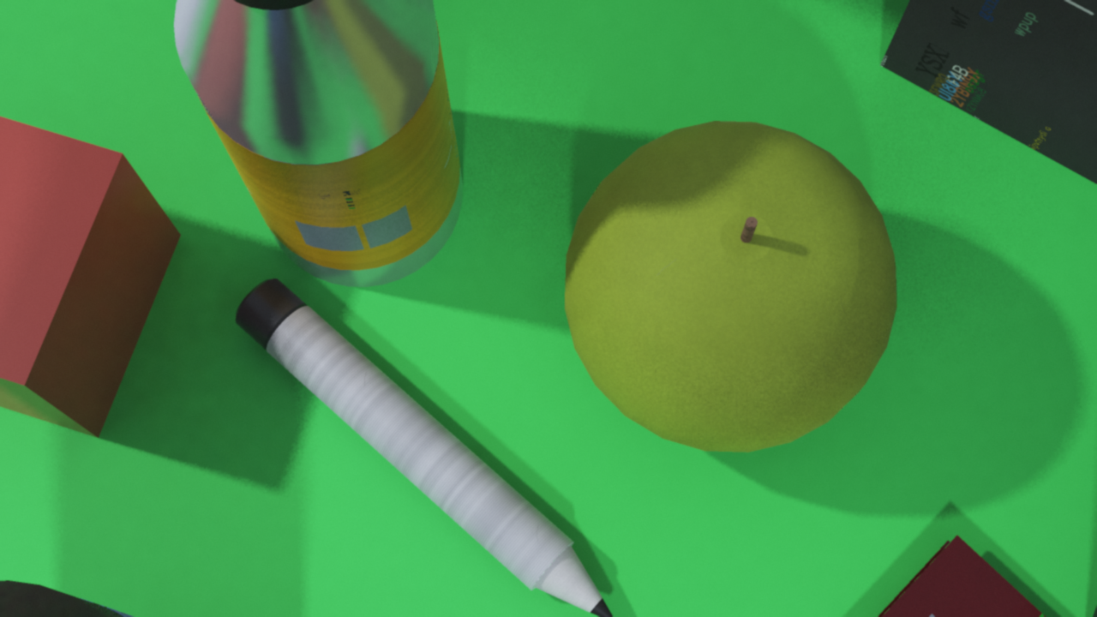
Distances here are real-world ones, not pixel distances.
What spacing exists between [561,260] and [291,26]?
13.9 centimetres

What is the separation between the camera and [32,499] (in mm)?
401

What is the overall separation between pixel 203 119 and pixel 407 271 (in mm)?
73

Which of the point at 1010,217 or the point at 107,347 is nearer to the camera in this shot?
the point at 107,347

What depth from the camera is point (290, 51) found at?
0.986 ft

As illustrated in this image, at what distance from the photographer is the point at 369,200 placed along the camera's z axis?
1.173ft

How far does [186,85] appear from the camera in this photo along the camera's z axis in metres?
0.433

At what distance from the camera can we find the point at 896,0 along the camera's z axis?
17.29 inches

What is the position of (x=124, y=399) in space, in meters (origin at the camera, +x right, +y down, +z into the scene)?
(-0.111, 0.024, 0.408)

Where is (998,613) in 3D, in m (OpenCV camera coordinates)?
(0.110, 0.075, 0.381)

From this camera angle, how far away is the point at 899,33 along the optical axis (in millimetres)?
413

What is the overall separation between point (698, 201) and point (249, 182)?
105 millimetres

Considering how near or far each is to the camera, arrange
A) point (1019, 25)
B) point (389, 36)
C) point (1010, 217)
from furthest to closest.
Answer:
point (1010, 217) > point (1019, 25) > point (389, 36)

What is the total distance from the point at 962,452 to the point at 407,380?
14.5cm

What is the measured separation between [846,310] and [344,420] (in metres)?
0.132

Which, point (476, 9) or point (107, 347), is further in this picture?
point (476, 9)

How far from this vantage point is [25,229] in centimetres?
35.9

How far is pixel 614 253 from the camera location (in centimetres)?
35.1

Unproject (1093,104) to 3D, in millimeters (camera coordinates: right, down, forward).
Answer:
(136, -51, 390)

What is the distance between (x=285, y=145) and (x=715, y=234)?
0.095 m

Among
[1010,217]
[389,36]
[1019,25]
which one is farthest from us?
[1010,217]

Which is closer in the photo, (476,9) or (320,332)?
(320,332)

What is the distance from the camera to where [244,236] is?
420mm
